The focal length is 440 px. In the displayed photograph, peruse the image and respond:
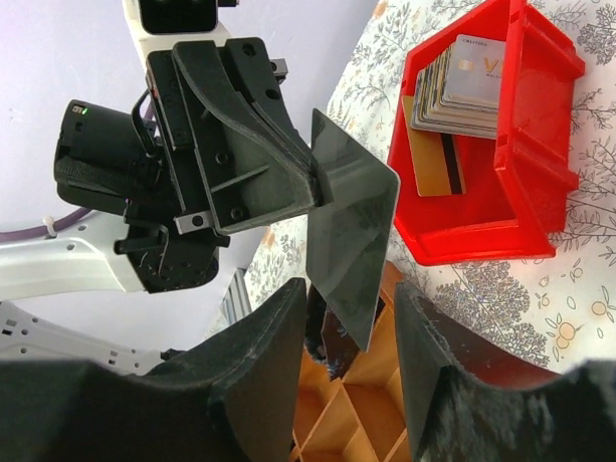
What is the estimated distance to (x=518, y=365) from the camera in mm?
72

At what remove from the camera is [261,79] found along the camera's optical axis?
0.231 m

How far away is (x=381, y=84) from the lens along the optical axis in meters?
0.571

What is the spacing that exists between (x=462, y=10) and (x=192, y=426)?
1.699 ft

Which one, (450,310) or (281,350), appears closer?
(281,350)

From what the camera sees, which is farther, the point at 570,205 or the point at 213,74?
the point at 570,205

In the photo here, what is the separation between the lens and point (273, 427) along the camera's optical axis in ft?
0.295

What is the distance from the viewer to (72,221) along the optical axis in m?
0.359

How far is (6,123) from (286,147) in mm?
652

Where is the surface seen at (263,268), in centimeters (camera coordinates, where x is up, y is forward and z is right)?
(-6.4, 74.5, -7.3)

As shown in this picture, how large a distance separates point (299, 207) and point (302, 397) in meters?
0.331

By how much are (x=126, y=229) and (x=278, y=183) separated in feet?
0.664

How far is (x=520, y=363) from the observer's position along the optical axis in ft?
0.240

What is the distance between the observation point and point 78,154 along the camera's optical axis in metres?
0.287

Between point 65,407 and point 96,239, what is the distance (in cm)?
34.6

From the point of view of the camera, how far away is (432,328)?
9.4 centimetres

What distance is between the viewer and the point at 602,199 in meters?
0.258

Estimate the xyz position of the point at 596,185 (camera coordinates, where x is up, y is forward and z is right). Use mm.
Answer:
(30, 264, 188)

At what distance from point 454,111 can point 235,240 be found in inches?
23.33

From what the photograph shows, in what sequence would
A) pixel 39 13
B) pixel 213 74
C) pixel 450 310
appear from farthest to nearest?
1. pixel 39 13
2. pixel 450 310
3. pixel 213 74

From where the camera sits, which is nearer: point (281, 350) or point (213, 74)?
point (281, 350)

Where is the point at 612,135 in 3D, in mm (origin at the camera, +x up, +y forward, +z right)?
(63, 264, 199)

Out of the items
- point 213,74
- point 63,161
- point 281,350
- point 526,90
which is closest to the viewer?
point 281,350
